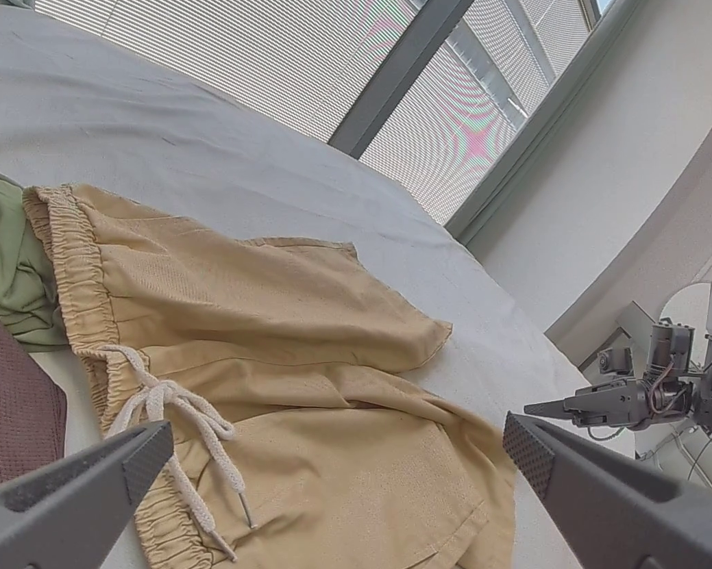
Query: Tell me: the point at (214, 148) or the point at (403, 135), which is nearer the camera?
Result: point at (214, 148)
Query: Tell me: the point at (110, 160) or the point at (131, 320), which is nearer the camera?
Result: point at (131, 320)
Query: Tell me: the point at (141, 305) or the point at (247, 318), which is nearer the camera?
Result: point at (141, 305)
